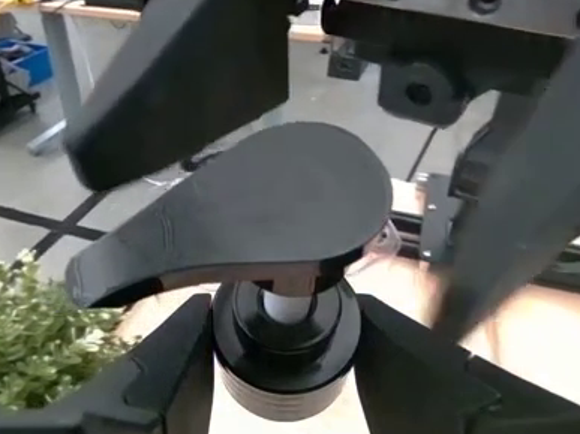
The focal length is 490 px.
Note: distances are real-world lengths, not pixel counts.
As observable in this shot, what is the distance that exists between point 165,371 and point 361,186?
38 mm

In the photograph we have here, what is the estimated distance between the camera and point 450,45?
12.8 centimetres

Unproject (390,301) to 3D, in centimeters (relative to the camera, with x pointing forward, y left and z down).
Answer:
(57.2, -11.5, 9.9)

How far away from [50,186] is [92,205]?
0.977 feet

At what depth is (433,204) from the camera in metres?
0.687

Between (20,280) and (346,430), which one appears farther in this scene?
(346,430)

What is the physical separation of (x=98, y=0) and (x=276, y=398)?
2191 mm

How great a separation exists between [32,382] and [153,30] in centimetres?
23.3

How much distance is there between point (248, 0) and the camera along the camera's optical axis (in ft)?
0.327

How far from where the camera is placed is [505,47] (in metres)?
0.122

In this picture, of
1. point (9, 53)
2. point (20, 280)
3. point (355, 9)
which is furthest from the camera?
point (9, 53)

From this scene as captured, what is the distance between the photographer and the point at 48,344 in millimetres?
259

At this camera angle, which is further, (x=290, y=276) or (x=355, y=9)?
(x=355, y=9)

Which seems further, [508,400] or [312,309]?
[312,309]

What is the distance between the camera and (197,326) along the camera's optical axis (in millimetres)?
85

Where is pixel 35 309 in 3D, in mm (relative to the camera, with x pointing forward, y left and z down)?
(266, 148, 53)

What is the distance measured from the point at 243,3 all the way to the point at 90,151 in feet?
0.161

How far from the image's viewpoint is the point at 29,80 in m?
2.942

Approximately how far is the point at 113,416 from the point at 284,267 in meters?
0.026

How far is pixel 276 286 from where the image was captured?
72 millimetres

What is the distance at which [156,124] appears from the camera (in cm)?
7.9

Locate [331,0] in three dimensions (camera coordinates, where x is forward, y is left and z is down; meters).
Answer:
(0.132, -0.011, -0.057)

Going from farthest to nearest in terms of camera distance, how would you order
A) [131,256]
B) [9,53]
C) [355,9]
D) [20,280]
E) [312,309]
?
[9,53], [20,280], [355,9], [312,309], [131,256]
